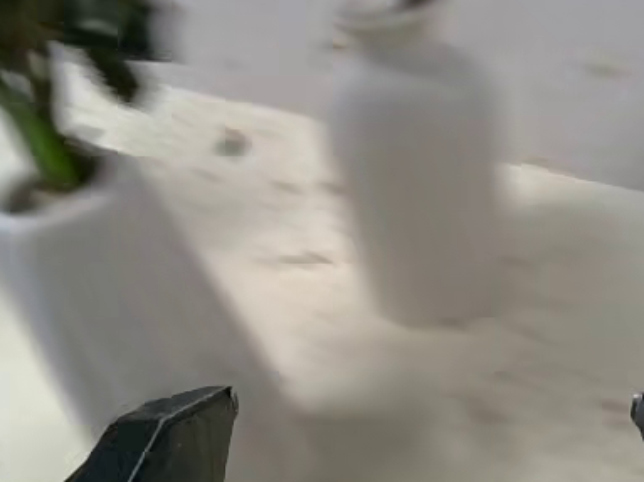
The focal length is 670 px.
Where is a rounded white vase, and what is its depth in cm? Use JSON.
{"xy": [126, 318], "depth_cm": 17.9}
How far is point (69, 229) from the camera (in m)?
0.16
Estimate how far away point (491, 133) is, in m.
0.27
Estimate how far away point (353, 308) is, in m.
0.34
